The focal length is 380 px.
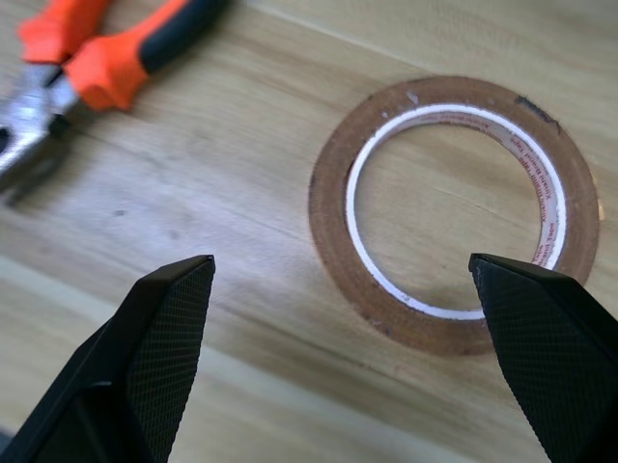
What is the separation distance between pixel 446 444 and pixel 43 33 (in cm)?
21.3

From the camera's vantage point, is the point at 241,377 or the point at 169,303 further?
the point at 241,377

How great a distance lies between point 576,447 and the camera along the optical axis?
6.4cm

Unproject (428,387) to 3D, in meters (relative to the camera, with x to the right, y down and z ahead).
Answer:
(0.045, 0.057, 0.138)

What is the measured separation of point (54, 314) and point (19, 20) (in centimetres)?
11.8

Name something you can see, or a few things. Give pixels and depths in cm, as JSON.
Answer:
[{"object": "tape", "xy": [454, 211], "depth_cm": 14.6}]

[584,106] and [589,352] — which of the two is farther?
[584,106]

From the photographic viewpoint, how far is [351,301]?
5.57 inches

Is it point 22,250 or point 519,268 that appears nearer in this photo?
point 519,268

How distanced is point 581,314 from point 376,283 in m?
0.08

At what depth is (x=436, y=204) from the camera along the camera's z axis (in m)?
0.15

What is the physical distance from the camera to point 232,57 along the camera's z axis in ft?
0.50

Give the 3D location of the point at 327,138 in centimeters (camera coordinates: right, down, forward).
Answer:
(0.9, -3.7, 15.0)

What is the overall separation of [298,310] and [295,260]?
0.060 feet

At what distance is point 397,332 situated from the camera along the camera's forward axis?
0.14m

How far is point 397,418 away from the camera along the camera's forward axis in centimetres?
13.7

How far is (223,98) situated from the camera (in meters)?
0.15

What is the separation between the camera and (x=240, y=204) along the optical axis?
0.15 m
